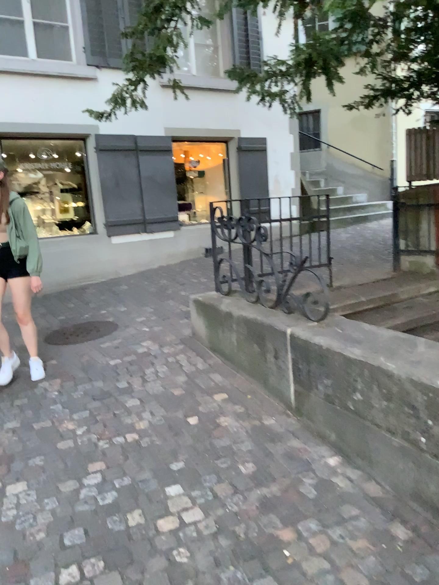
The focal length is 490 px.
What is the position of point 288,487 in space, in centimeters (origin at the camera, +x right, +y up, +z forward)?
(33, -97, 234)

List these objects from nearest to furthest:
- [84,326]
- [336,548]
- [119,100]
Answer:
[336,548] < [119,100] < [84,326]

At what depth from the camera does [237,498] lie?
2270 mm

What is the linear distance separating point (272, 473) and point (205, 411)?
75cm

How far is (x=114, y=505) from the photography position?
2258 millimetres

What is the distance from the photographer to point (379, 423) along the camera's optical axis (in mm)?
2285

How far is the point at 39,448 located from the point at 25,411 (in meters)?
0.53

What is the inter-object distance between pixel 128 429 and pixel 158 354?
1193 millimetres

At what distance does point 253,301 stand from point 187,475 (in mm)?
1639

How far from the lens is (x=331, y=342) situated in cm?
262

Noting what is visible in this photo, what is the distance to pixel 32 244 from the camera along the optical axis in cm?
355

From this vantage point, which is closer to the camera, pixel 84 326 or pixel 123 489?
pixel 123 489

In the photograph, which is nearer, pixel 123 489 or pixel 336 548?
pixel 336 548

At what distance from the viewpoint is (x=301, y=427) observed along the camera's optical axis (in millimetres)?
2883

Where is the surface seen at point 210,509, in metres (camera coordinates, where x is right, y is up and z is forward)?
(-0.04, -1.01, 2.20)

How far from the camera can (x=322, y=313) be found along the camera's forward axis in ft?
10.6

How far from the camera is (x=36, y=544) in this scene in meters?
2.04

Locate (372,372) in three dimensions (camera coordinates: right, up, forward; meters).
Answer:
(0.72, -0.41, 2.29)

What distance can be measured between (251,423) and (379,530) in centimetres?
104

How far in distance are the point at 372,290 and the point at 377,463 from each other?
9.53 ft

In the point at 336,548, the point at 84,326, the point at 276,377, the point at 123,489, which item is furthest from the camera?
the point at 84,326

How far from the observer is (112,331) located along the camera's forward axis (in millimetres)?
4691
